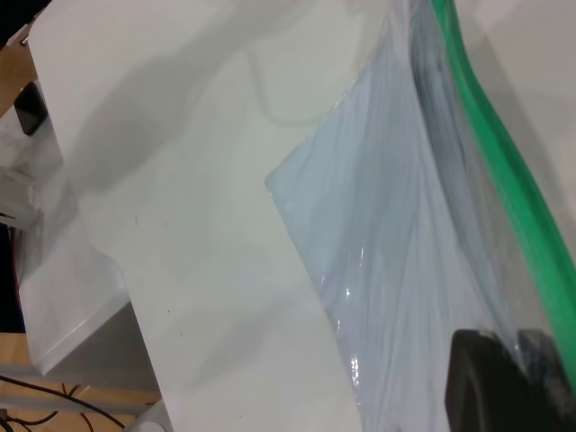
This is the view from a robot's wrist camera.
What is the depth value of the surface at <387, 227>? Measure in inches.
14.2
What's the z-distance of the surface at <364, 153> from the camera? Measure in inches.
15.4
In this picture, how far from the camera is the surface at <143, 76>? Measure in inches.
22.9
